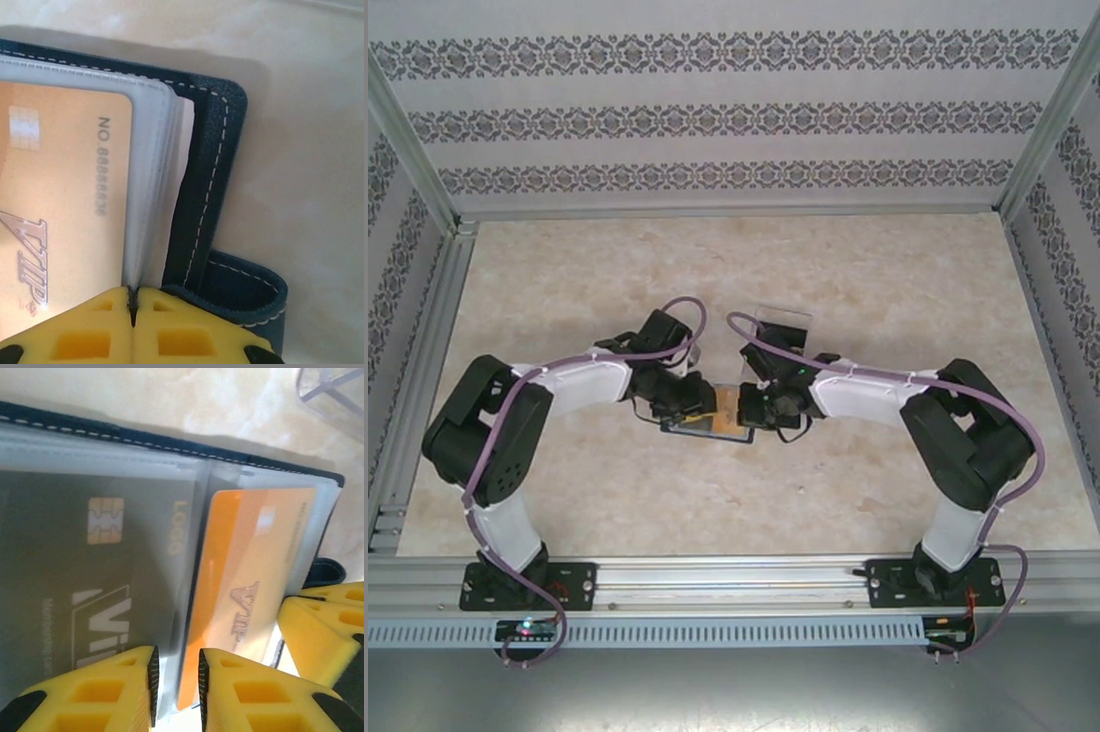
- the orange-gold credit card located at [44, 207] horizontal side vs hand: Left.
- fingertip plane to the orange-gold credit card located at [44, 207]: 1.1 cm.
